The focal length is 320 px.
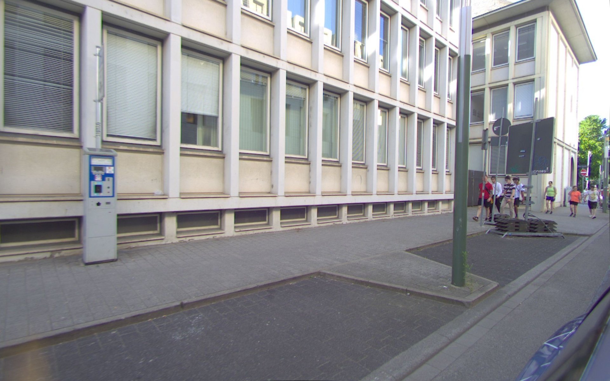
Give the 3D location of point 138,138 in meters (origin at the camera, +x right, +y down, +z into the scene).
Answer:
(-3.43, -0.98, 6.66)

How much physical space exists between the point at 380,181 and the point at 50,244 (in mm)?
9034

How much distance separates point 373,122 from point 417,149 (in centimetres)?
361

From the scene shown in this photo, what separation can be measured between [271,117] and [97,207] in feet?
14.2

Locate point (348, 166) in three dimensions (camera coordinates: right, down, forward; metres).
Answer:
(1.42, -0.59, 9.44)

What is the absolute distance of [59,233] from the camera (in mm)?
5113

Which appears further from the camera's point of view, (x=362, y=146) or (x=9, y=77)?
(x=362, y=146)

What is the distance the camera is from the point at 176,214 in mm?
6219

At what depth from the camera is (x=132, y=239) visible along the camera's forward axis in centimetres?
566

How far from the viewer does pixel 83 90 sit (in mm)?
5200

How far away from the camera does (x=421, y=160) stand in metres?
13.0

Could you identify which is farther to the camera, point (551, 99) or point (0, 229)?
point (551, 99)

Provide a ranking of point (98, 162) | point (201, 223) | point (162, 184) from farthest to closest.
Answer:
1. point (201, 223)
2. point (162, 184)
3. point (98, 162)

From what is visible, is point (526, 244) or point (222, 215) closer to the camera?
point (222, 215)

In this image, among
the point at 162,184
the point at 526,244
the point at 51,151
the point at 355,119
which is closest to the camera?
the point at 51,151

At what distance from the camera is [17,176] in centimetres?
473

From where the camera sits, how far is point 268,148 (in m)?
7.84

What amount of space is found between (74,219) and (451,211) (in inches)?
553

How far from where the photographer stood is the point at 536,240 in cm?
872

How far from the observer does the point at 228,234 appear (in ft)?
22.9

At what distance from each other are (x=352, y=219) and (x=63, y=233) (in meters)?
7.20

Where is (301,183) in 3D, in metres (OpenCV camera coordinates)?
(0.01, -0.10, 8.50)

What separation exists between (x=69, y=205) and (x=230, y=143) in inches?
121
